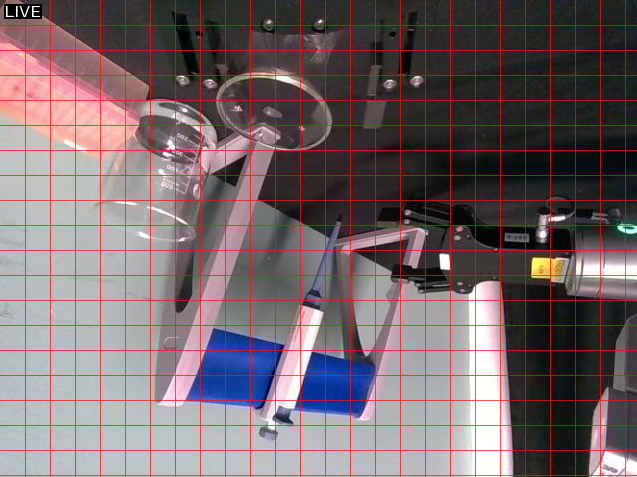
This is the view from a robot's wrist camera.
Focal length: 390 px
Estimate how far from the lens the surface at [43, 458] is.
33.5 centimetres
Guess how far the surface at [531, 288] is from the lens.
94.5 centimetres
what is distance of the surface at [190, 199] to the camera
36.6 centimetres
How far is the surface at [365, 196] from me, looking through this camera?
50.5 centimetres
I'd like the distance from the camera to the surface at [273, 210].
57.7 centimetres
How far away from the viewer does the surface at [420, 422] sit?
76.9 centimetres
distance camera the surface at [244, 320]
51.3 centimetres
